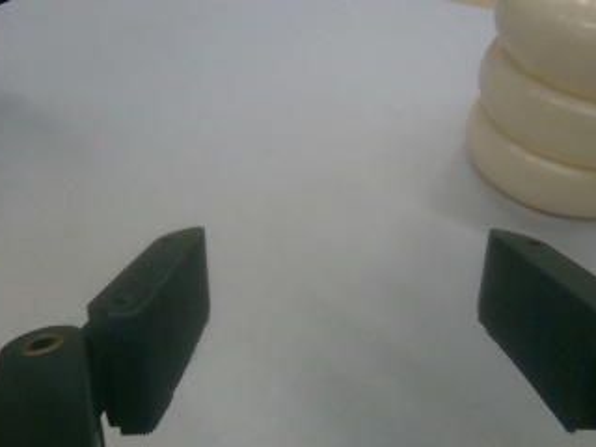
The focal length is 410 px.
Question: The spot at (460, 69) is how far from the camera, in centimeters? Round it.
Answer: 29 cm

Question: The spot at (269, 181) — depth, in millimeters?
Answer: 243 mm

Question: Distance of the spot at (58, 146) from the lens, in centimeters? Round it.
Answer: 29 cm

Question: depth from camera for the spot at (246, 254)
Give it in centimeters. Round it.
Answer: 21 cm

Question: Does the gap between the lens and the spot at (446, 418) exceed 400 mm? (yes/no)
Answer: No

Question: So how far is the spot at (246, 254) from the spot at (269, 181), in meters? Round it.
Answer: 0.05 m

